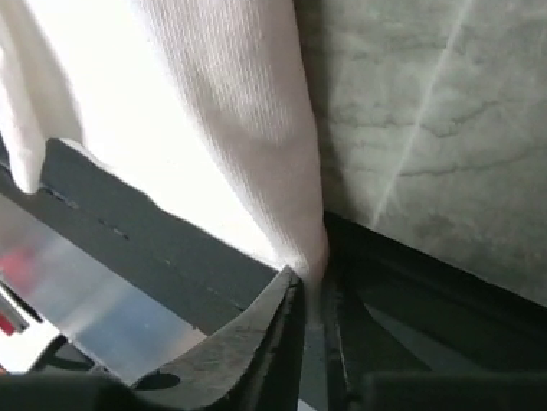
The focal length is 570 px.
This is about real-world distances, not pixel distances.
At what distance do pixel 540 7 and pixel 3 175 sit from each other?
13.12 inches

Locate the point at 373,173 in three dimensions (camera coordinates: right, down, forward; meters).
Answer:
(0.020, -0.006, 0.112)

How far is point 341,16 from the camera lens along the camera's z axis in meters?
0.091

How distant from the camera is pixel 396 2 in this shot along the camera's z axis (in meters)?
0.082

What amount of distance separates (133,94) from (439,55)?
9.6cm

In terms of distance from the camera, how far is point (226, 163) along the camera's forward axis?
11.9cm

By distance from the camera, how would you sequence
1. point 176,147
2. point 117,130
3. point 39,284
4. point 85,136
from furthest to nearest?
point 39,284, point 85,136, point 117,130, point 176,147

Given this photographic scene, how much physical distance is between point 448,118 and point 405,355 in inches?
1.50

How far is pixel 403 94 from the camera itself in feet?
0.304

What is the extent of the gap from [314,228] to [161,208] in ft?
0.280

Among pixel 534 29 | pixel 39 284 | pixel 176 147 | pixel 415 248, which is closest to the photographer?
pixel 534 29

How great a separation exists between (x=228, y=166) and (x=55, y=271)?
0.350 m

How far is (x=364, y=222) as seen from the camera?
0.126 m

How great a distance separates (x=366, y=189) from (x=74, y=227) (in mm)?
227

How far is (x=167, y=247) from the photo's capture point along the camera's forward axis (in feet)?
0.745

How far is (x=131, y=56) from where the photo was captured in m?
0.142

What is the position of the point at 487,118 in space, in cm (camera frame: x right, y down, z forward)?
(3.3, -1.3, 8.3)

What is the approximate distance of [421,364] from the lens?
81 millimetres

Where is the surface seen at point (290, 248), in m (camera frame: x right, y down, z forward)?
(0.004, 0.010, 0.131)

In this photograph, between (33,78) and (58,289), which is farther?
(58,289)

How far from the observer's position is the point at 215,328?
241 mm

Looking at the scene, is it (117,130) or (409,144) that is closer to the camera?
(409,144)
